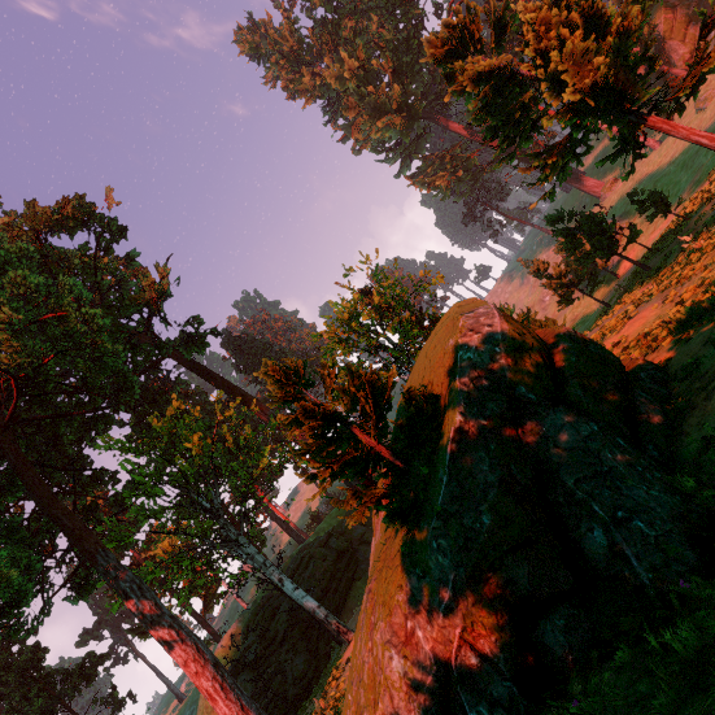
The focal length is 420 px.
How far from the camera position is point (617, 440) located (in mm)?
5976

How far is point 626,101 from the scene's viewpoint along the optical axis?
1456 centimetres

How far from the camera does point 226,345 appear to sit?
6330 cm

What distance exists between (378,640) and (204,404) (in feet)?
166

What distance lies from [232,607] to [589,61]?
278 feet

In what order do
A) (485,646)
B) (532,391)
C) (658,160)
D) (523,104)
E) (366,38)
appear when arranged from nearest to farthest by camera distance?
(485,646) < (532,391) < (523,104) < (658,160) < (366,38)

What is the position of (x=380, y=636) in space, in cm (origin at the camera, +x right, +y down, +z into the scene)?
(36, 423, 627)

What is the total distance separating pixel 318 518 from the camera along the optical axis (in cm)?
5832

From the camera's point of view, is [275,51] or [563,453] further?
[275,51]

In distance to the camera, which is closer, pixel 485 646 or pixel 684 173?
pixel 485 646

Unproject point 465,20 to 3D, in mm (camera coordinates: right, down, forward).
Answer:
(4431, -13865, 17244)

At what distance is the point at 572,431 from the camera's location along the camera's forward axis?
6080 millimetres

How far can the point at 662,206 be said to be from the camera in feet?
78.7

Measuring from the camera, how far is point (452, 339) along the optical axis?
804cm

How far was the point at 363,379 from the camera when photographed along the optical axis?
7581 millimetres

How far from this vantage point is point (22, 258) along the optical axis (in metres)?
25.4

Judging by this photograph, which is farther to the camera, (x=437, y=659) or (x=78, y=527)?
(x=78, y=527)

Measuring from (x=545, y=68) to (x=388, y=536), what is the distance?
17.1m

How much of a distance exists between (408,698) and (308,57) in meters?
81.9

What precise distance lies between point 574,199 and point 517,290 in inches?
644

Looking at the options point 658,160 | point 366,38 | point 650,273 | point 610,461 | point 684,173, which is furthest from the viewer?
point 366,38

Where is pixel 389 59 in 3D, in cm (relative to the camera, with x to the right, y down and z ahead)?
(440, -4039, 5664)

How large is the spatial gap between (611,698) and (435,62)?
21.4 metres
